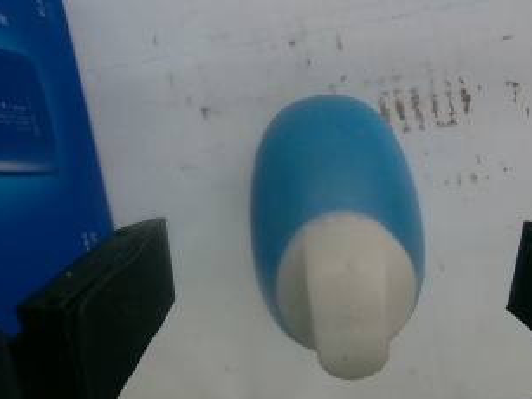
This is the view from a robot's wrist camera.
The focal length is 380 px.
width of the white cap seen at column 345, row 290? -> 32 millimetres
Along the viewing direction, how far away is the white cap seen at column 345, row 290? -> 79 millimetres
